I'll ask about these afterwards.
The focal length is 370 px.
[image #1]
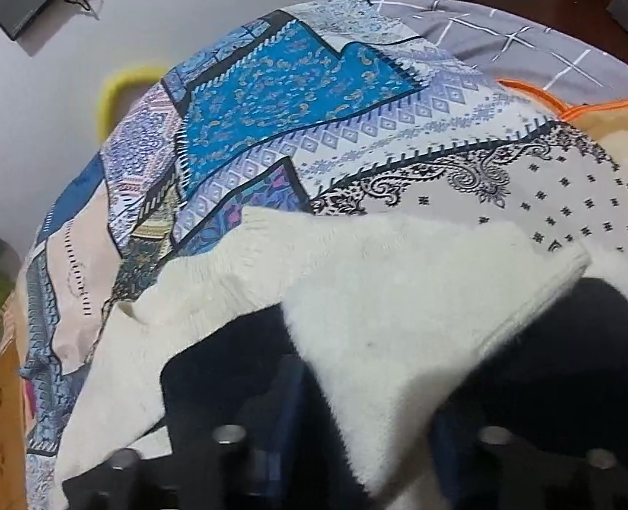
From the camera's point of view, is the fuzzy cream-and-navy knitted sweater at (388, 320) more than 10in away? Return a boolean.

False

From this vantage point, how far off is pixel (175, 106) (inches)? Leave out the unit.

19.7

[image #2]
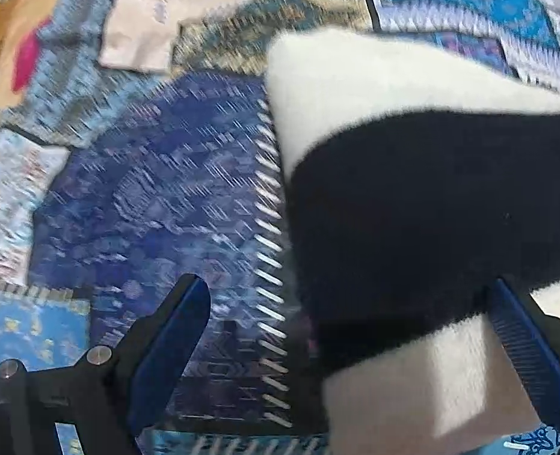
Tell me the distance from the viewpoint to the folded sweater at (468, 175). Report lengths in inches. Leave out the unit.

5.2

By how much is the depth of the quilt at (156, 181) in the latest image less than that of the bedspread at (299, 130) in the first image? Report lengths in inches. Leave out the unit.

2.9

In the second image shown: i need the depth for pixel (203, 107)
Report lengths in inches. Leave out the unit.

9.9

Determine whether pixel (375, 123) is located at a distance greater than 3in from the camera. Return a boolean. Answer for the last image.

True

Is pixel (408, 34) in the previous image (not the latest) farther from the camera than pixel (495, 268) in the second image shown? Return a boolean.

True

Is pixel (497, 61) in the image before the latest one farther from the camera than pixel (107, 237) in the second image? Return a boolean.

True

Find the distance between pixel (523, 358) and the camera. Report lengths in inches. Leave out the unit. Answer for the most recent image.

3.1

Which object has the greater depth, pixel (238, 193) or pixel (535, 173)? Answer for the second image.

pixel (238, 193)

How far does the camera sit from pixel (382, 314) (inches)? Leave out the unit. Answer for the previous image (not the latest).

5.2

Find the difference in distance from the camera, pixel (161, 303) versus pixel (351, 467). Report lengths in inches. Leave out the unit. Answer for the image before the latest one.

4.8

